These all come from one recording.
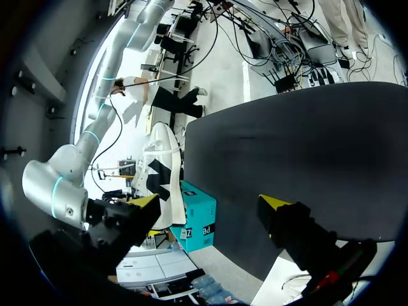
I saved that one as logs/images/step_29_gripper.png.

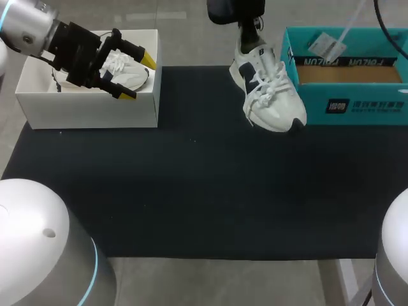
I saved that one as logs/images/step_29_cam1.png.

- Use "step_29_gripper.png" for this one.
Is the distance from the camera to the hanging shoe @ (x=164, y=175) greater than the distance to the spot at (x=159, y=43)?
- no
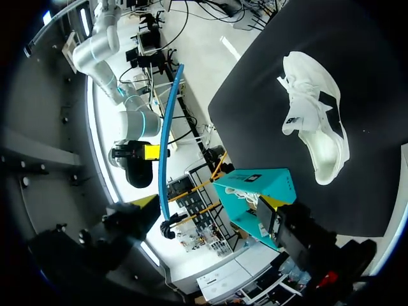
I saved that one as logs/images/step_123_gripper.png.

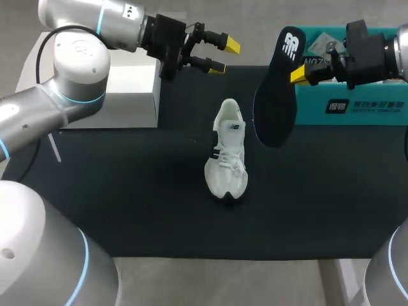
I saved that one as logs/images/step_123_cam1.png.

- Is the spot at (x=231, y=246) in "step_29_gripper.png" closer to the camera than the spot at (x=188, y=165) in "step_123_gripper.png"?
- yes
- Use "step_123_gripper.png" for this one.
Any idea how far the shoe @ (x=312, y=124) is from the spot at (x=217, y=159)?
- 248.3 centimetres
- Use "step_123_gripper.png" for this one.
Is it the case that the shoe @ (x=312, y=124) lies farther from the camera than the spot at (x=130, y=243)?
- yes
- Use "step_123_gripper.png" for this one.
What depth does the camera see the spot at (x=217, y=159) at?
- 262.6 centimetres
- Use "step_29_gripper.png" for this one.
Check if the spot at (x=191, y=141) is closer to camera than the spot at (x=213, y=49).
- yes
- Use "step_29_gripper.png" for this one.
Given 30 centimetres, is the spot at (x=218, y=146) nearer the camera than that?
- no
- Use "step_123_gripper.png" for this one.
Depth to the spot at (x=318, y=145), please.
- 21.9 centimetres
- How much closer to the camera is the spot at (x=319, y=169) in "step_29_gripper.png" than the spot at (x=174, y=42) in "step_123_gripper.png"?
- 211.4 centimetres
